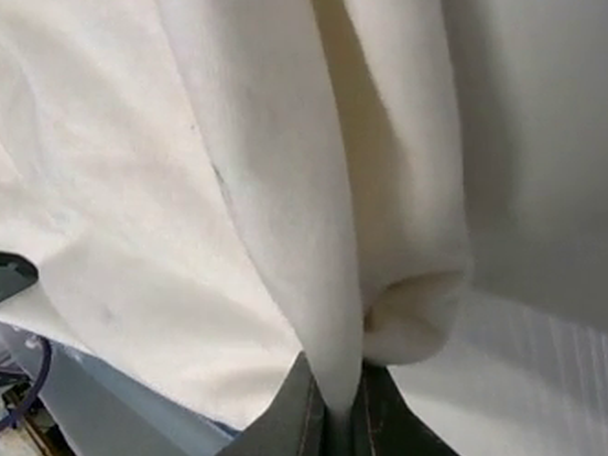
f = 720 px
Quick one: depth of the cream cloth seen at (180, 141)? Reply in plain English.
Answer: About 166 millimetres from the camera.
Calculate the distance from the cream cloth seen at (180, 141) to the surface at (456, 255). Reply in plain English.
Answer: The distance is about 74 millimetres.
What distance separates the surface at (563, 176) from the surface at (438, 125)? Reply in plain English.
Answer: Roughly 20 millimetres in a straight line.
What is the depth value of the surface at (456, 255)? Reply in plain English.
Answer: Approximately 121 millimetres.
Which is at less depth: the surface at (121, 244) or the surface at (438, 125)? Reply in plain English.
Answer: The closer one is the surface at (438, 125).
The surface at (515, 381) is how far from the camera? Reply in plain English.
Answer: About 141 millimetres from the camera.
